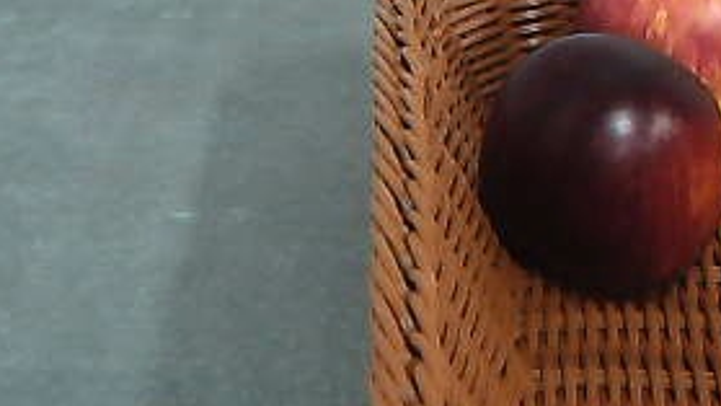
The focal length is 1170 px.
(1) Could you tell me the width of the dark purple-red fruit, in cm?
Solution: 6.2
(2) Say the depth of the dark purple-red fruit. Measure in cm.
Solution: 28.6
